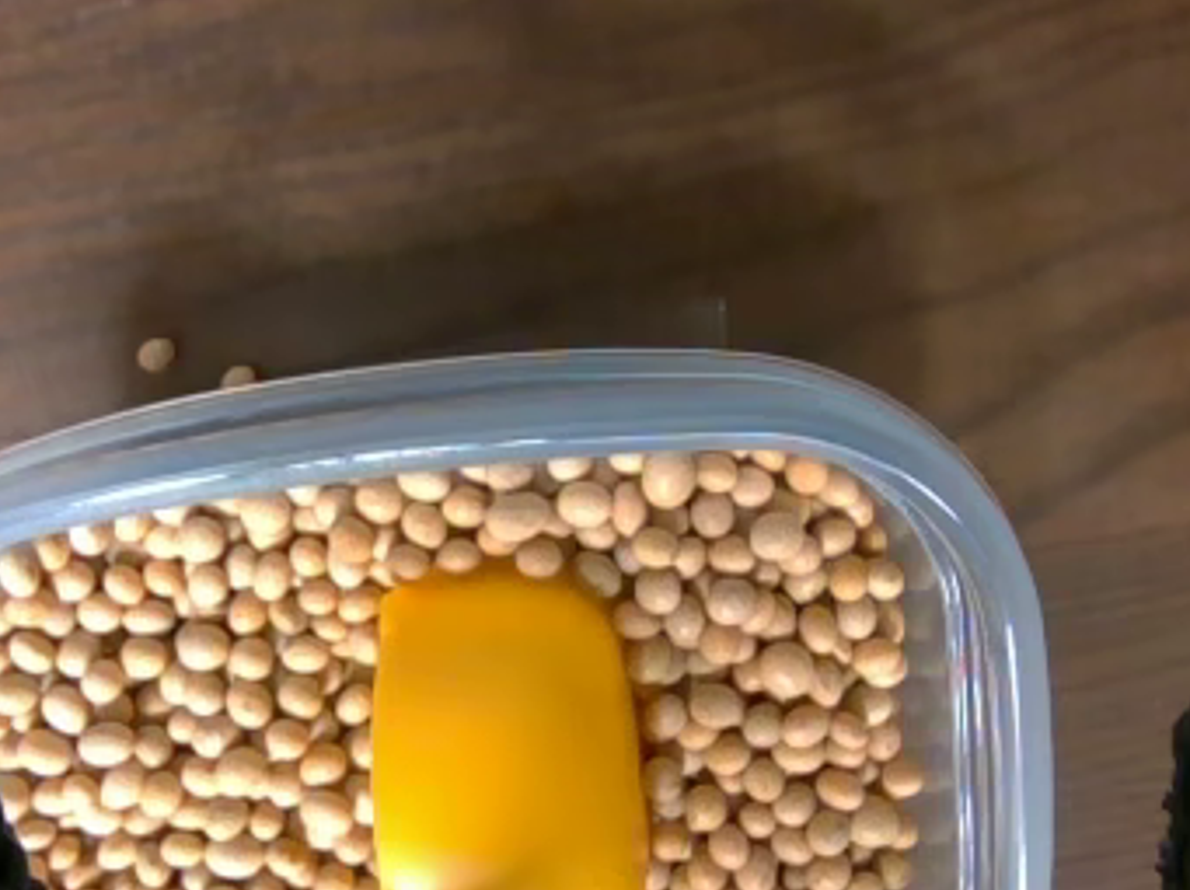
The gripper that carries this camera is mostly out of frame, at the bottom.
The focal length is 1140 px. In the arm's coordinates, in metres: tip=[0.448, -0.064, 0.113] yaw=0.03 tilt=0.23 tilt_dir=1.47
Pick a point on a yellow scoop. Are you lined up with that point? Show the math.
Yellow scoop: at (511, 807)
Spot straight below the gripper: (546, 614)
Error right in the picture ≈ -0.006 m
Error up in the picture ≈ -0.025 m
Picture right, in the arm's axes = (cos(yaw), sin(yaw)) = (cos(0.03), sin(0.03)) = (1.000, 0.030)
Picture up, in the arm's axes = (-sin(yaw), cos(yaw)) = (-0.030, 1.000)
Move = error right * picture right + error up * picture up = -0.006 * (1.000, 0.030) + (-0.025) * (-0.030, 1.000) = (-0.005, -0.025) m
New position = tip + move = (0.448, -0.064) + (-0.005, -0.025) = (0.443, -0.089) m
Distance to move = sqrt((-0.005)^2 + (-0.025)^2) = 0.025 m
Lined up (within 0.02 m)? 0.025 >= 0.02, so no
